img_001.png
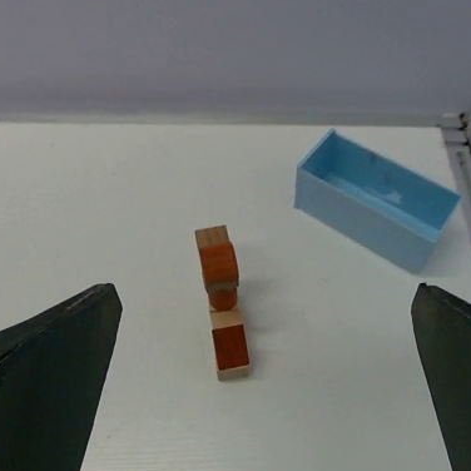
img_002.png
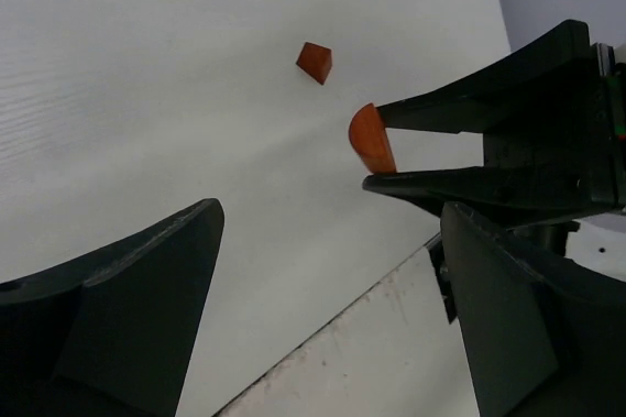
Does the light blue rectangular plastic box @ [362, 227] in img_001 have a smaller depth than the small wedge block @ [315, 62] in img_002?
no
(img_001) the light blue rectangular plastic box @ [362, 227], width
10.4 cm
